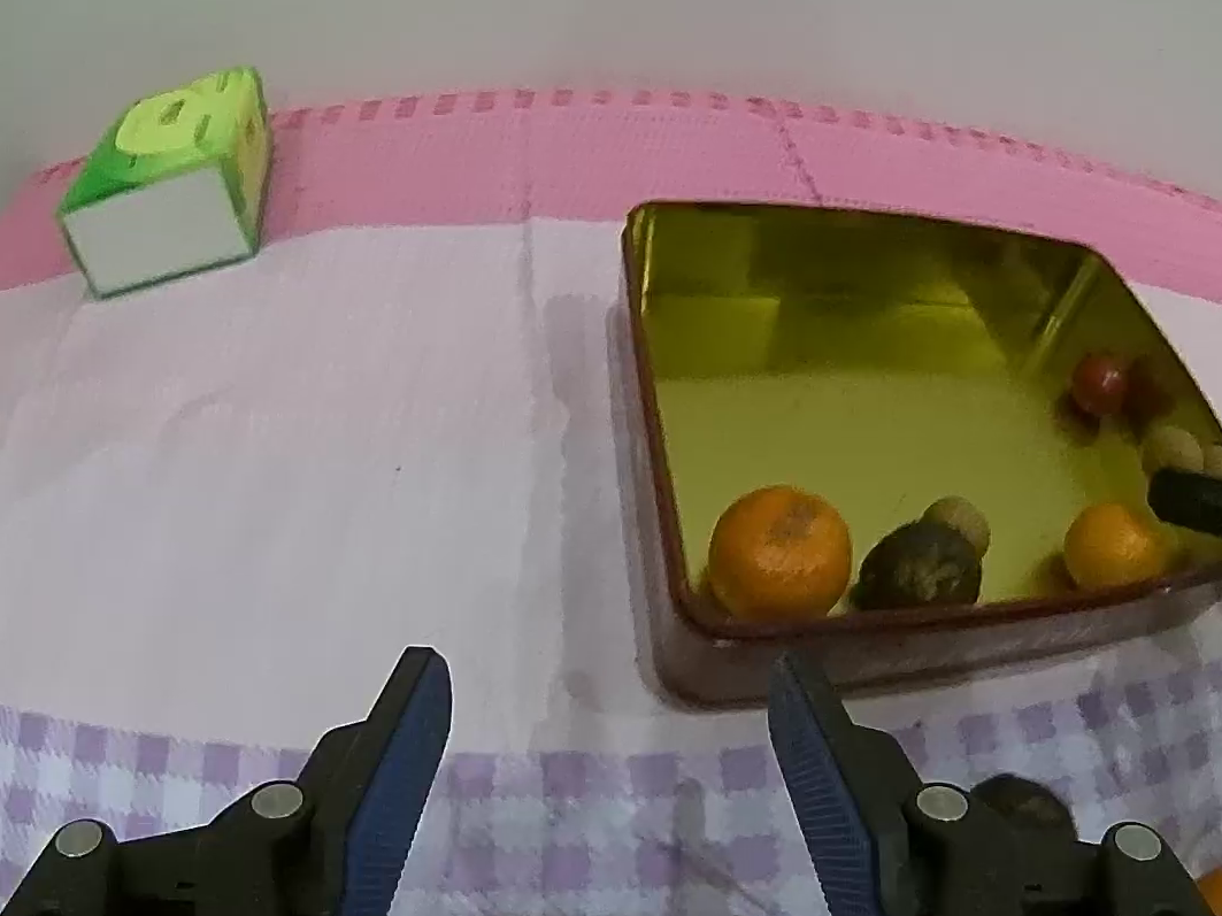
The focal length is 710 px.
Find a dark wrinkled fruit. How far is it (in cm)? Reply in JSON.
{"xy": [919, 564], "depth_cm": 18.9}
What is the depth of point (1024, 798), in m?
0.155
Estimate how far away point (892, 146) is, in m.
0.399
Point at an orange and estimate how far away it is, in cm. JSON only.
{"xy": [777, 560], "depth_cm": 18.4}
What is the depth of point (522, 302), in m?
0.289
